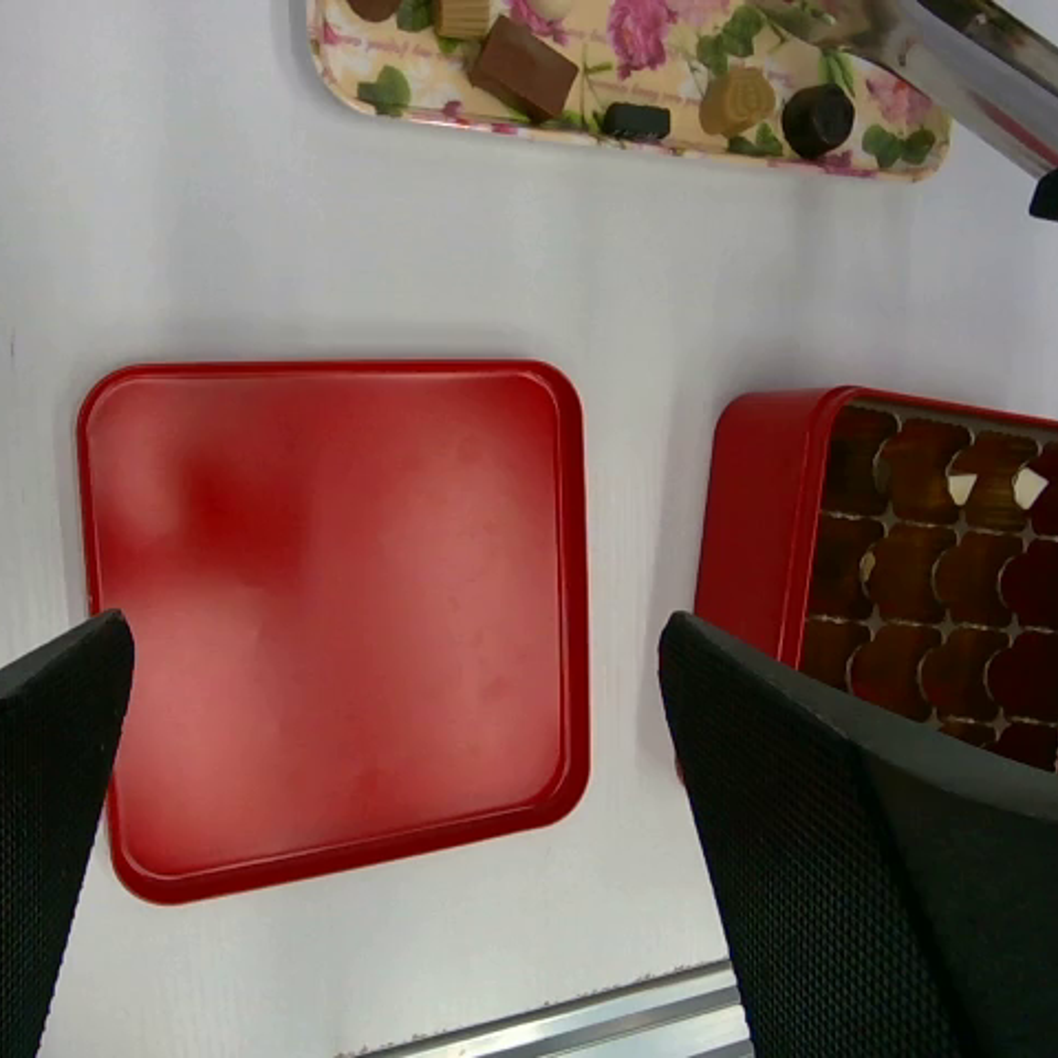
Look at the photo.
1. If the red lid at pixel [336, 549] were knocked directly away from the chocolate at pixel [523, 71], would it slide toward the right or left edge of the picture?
left
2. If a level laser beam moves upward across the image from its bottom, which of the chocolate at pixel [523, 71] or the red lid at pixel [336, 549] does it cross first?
the red lid
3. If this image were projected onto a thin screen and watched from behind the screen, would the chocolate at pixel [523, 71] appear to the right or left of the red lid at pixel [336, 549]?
left
